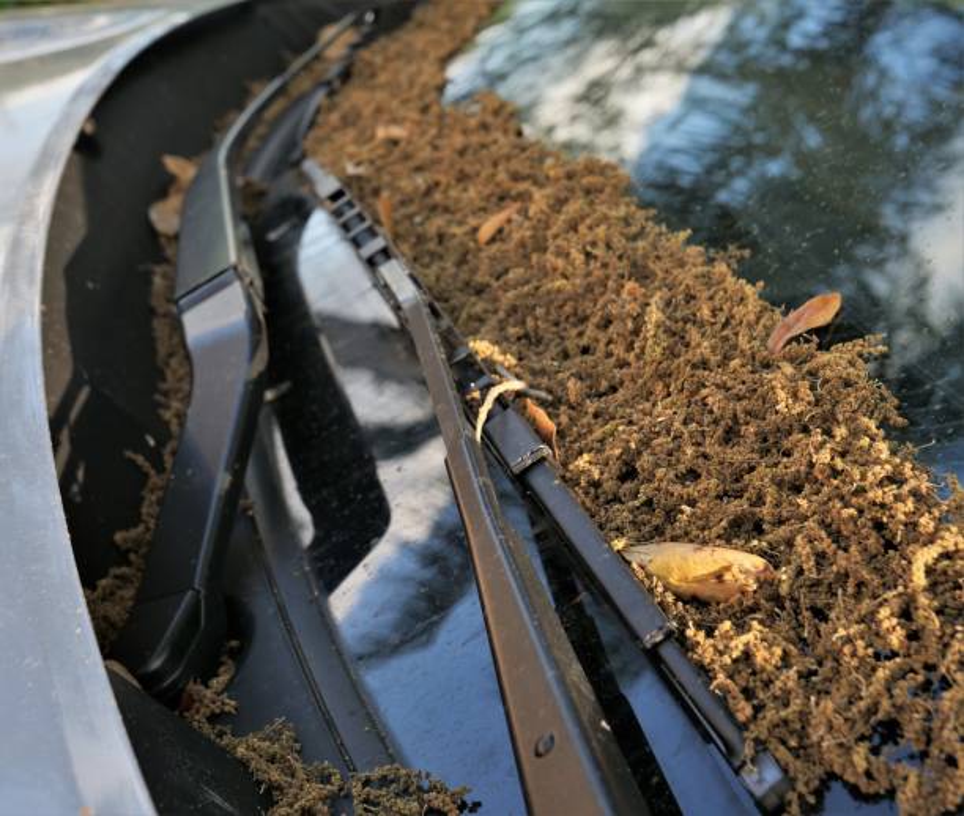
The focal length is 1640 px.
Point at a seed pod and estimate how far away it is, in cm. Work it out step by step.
Pixel: (700, 569)
Endpoints: (619, 553), (771, 578)
Size in pixels = √((771 − 619)² + (578 − 553)²) = 154 px
Actual size ≈ 4.1 cm
Depth = focal length × actual size ÷ size in pixels = 1640 × 4.1 ÷ 154 = 43.7 cm
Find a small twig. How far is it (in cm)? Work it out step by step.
Pixel: (492, 399)
Endpoints: (476, 440), (512, 380)
Size in pixels = √((512 − 476)² + (440 − 380)²) = 70 px
Actual size ≈ 2.1 cm
Depth = focal length × actual size ÷ size in pixels = 1640 × 2.1 ÷ 70 = 49.2 cm
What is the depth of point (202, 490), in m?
0.518
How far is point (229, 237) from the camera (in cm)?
62.3
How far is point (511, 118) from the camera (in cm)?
67.6
